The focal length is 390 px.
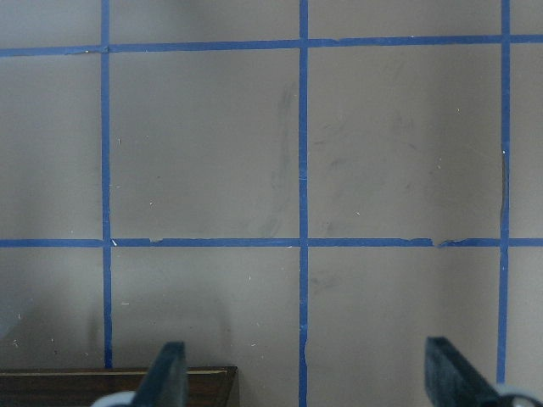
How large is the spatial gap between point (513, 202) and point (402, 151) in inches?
5.70

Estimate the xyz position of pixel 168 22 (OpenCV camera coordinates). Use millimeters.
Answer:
(-126, -222, 478)

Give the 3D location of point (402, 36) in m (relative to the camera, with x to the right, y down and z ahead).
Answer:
(0.154, -0.200, 0.466)

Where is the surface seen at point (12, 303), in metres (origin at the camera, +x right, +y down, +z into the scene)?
(-0.332, 0.127, 0.500)

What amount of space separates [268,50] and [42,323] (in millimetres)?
444

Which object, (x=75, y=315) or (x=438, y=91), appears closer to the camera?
(x=438, y=91)

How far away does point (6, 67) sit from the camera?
489mm

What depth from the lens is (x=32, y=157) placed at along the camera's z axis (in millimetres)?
492

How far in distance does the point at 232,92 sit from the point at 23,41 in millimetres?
269

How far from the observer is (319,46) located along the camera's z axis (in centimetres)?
47.1

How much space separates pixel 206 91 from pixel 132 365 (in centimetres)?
35.5

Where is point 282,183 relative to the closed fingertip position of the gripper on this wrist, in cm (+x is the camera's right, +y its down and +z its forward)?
(-0.1, -8.4, 31.9)

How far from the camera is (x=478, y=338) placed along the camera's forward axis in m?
0.476

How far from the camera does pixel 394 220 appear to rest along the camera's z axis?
1.558 ft

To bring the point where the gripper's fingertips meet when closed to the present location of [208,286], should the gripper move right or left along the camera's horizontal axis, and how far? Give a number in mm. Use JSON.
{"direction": "left", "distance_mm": 92}

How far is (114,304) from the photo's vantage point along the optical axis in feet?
1.623

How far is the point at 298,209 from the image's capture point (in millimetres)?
480

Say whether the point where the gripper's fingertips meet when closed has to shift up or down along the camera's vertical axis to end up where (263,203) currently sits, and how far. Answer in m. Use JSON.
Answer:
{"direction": "up", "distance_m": 0.059}

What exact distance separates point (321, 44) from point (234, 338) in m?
0.374

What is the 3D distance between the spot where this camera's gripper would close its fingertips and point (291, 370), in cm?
36.0

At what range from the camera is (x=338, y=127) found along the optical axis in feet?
1.554

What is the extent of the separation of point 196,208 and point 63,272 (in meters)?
0.189

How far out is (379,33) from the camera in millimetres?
467
